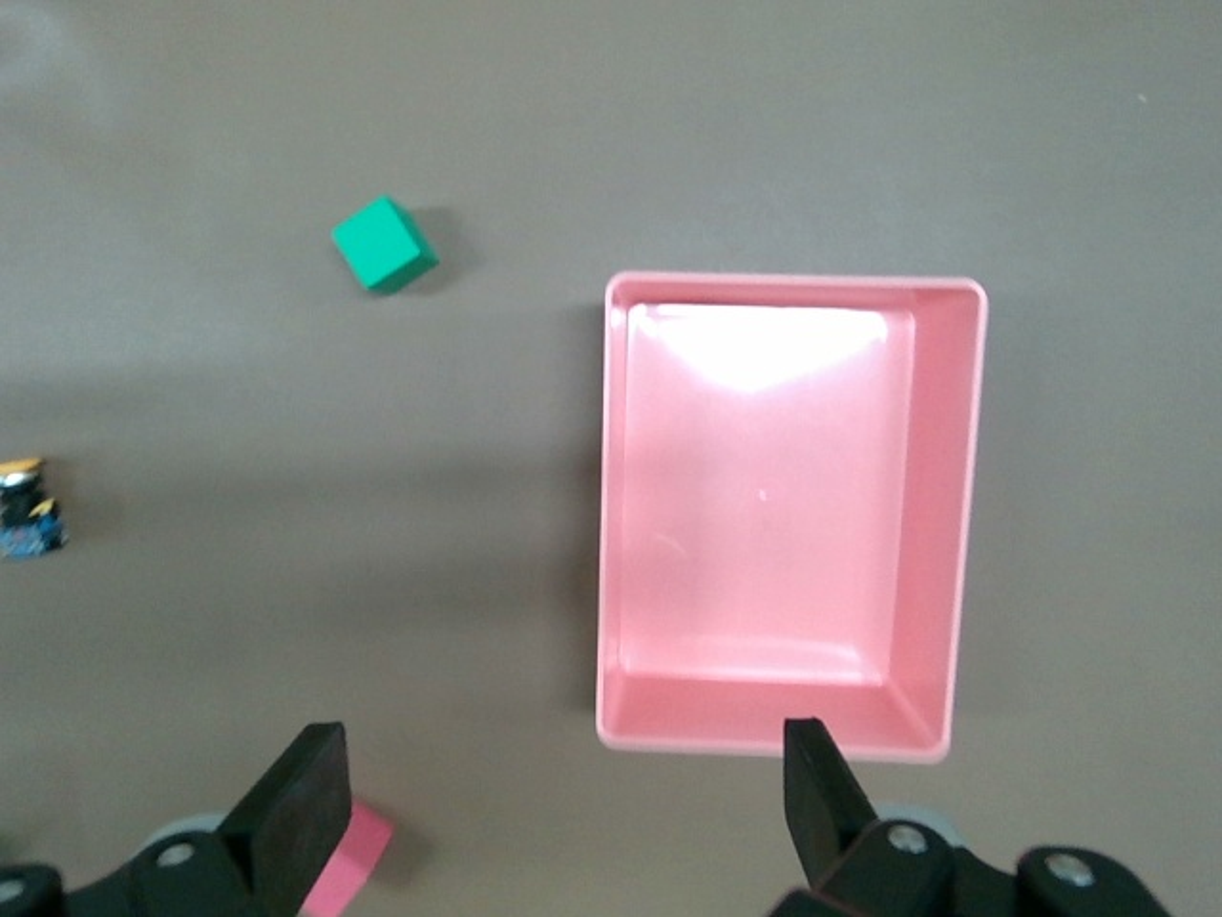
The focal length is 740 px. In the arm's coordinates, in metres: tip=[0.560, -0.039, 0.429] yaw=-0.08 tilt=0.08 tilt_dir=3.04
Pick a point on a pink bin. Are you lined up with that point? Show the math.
Pink bin: at (951, 518)
Going straight down, the gripper lands at: (640, 474)
Gap right in the image ≈ 0.214 m
Gap up in the image ≈ -0.021 m
Image right, in the arm's axes = (cos(yaw), sin(yaw)) = (cos(-0.08), sin(-0.08)) = (0.997, -0.080)
Image up, in the arm's axes = (-sin(yaw), cos(yaw)) = (0.080, 0.997)
Move = gap right * image right + gap up * image up = 0.214 * (0.997, -0.080) + (-0.021) * (0.080, 0.997) = (0.212, -0.038) m
New position = tip + move = (0.560, -0.039) + (0.212, -0.038) = (0.772, -0.077) m
Length of the move = sqrt(0.212^2 + (-0.038)^2) = 0.215 m
Lined up (within 0.02 m)? 0.215 >= 0.02, so no
